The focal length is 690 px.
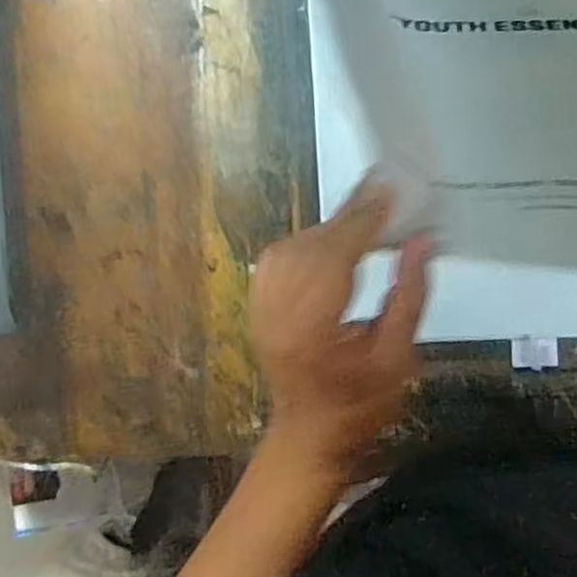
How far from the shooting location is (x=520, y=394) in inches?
24.17

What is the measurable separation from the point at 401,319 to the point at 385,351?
0.062 ft

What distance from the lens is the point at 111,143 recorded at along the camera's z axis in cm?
64.7

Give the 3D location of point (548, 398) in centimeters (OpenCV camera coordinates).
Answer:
(23.6, 10.0, 60.9)

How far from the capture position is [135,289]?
2.191 ft

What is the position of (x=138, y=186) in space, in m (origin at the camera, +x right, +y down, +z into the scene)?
(-0.133, -0.095, 0.651)

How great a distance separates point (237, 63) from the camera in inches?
24.27

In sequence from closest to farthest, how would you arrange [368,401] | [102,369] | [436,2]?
[368,401]
[436,2]
[102,369]

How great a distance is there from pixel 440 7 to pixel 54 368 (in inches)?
18.69

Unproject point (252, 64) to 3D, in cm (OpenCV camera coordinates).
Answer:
(-3.1, -20.2, 61.5)

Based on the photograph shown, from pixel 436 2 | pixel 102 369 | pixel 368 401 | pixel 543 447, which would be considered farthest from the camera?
pixel 102 369

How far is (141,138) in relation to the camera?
0.643 metres

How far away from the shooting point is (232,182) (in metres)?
0.632

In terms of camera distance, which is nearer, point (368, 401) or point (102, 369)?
point (368, 401)

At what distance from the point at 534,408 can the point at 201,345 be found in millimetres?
311

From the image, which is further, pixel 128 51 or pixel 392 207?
pixel 128 51

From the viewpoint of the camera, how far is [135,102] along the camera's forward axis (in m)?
0.640

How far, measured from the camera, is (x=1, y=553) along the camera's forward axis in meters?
1.698

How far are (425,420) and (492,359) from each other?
8.1cm

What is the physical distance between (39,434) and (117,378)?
0.292ft

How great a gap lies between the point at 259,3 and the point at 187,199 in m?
0.187

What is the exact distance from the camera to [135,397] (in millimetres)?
687

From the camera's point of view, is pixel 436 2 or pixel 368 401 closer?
pixel 368 401
